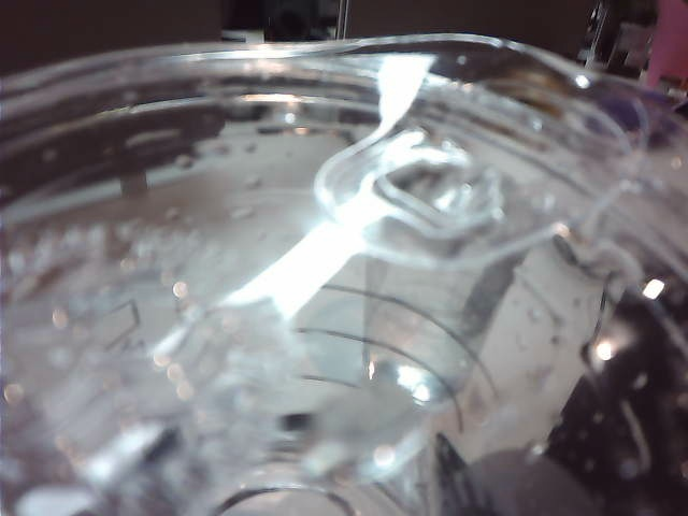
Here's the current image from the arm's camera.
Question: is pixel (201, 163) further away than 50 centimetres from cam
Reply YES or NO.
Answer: NO.

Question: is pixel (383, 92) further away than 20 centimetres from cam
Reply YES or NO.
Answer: YES.

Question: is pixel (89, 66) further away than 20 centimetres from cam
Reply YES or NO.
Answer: YES.

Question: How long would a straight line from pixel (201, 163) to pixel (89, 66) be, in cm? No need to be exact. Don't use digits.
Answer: Thirteen centimetres.

